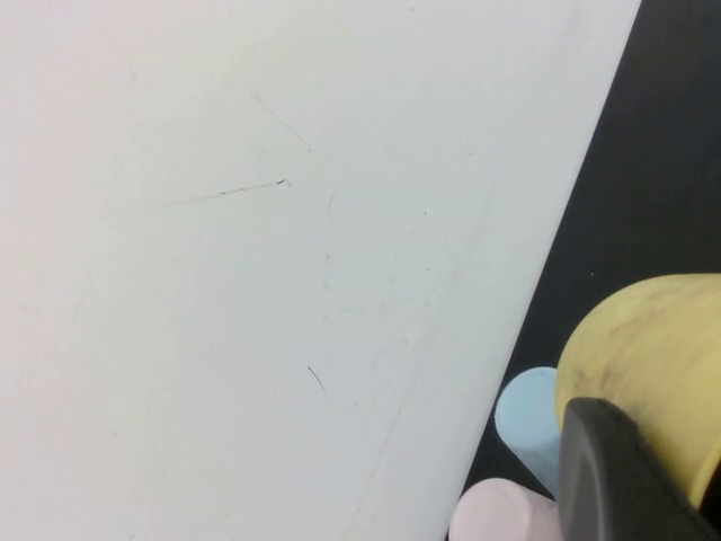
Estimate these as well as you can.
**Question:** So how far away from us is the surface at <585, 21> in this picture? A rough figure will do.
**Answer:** That's 69 centimeters.

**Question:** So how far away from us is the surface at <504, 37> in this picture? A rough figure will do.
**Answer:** That's 64 centimeters.

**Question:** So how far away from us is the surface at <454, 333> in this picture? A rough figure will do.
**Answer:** That's 66 centimeters.

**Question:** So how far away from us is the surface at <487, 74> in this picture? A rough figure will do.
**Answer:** That's 63 centimeters.

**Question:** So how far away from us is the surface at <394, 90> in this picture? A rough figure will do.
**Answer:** That's 58 centimeters.

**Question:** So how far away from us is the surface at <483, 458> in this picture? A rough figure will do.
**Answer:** That's 68 centimeters.

